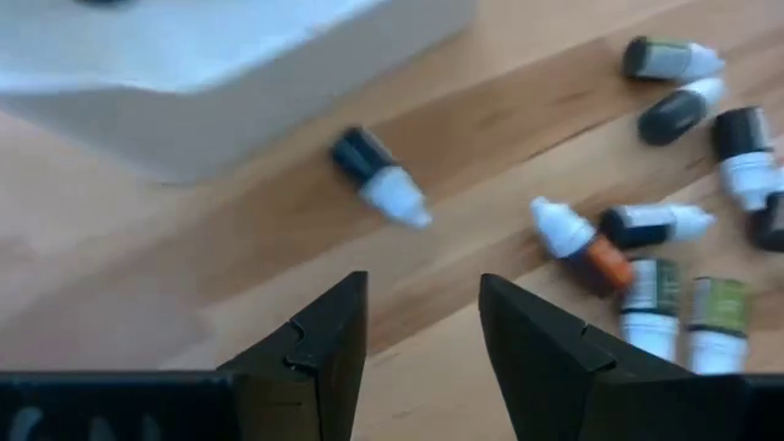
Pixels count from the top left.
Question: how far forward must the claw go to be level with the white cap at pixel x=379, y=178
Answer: 6.1 centimetres.

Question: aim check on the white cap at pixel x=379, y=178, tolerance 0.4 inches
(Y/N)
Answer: N.

